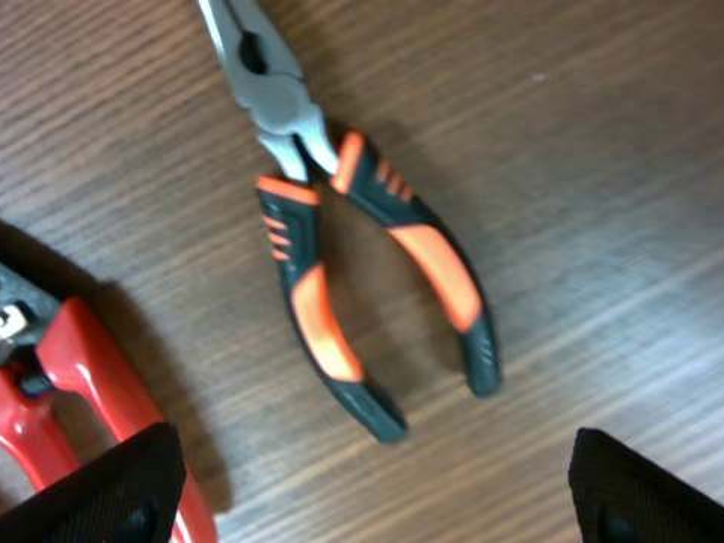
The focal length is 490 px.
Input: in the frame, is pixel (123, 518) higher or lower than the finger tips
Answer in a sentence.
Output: In the frame, pixel (123, 518) appears lower than the finger tips.
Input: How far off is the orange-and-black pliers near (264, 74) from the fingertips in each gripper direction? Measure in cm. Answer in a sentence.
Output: The TCP reaches the orange-and-black pliers near (264, 74) after a tool-frame translation of 3.0 centimeters to the left, 6.4 centimeters up and 6.9 centimeters forward.
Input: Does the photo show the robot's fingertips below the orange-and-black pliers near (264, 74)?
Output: Yes.
